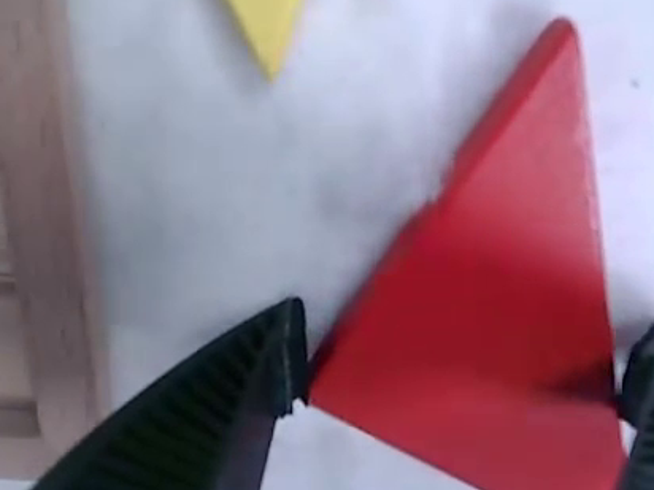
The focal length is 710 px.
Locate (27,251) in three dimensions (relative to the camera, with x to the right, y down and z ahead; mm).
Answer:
(-45, 1, 110)

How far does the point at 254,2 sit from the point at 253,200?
0.104 feet

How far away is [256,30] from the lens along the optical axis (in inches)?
3.69

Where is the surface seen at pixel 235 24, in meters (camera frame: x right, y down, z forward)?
(-0.013, -0.031, 0.101)

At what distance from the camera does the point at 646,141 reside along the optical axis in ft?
0.34

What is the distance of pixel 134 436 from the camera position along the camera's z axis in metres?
0.10

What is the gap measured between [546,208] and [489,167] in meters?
0.01

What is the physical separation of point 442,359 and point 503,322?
0.01 m

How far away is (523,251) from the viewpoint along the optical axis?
0.358 ft

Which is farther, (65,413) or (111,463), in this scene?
(65,413)

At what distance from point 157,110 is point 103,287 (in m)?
0.03

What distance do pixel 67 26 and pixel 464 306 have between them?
2.84 inches

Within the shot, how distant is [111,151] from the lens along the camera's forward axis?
4.33 inches

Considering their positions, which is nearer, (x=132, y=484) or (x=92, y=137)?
(x=132, y=484)

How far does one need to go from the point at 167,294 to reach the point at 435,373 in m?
0.05

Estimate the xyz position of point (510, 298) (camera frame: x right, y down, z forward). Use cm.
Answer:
(2.9, 0.9, 11.3)

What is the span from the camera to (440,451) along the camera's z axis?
12.6 cm

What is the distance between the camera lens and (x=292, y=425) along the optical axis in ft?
0.43

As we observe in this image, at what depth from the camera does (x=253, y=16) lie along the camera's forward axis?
0.305ft

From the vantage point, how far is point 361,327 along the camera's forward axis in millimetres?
116

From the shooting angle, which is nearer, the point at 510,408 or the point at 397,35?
the point at 397,35
